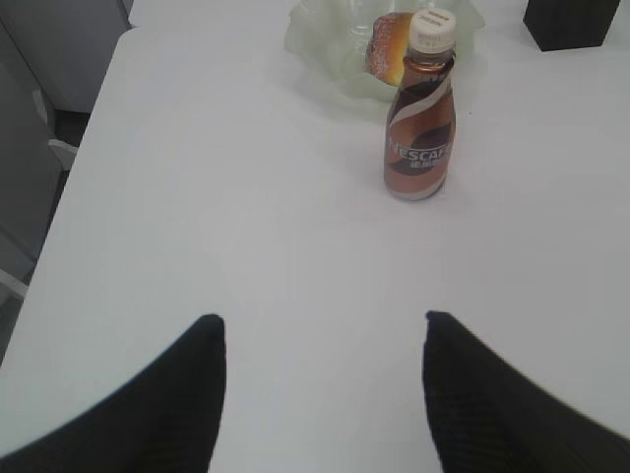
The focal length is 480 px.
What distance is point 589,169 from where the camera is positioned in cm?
45.8

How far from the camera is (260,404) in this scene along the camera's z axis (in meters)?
0.341

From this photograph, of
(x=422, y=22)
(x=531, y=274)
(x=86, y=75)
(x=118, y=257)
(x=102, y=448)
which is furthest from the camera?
(x=86, y=75)

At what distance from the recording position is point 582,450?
0.065m

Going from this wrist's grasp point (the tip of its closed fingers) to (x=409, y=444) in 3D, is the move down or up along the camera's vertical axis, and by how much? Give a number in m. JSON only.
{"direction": "down", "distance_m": 0.115}

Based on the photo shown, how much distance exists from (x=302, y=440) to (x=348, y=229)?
7.09 inches

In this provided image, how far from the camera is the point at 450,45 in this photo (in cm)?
34.1

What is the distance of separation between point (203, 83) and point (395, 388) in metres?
0.420

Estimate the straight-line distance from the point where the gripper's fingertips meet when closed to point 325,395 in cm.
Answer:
24.0

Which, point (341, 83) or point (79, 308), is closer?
point (79, 308)

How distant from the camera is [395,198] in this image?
1.480ft

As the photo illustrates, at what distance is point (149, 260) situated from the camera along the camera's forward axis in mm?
427

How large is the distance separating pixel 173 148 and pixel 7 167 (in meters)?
0.950

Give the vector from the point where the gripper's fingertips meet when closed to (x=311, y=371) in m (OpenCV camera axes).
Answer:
(-0.005, 0.078, 0.233)

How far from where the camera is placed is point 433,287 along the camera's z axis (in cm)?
39.1

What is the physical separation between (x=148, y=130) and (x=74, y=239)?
15.3cm

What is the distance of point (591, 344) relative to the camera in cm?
35.5

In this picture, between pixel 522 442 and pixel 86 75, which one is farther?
pixel 86 75

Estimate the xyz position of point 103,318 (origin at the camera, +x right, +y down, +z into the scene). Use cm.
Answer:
(-17.1, 7.9, 39.3)

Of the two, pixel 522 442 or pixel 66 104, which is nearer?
pixel 522 442

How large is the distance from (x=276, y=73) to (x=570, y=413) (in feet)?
1.833

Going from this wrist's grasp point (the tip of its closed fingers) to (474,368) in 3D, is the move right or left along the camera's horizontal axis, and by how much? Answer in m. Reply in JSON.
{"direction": "right", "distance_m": 0.027}

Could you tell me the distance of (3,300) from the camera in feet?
4.161

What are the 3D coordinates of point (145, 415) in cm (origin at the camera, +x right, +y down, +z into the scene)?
(-2.6, 3.0, 7.6)

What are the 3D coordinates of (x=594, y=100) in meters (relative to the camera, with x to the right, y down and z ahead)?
(0.295, -0.128, 0.518)

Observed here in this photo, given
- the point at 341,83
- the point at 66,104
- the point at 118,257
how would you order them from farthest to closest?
the point at 66,104 > the point at 341,83 > the point at 118,257

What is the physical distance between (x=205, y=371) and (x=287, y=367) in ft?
0.873
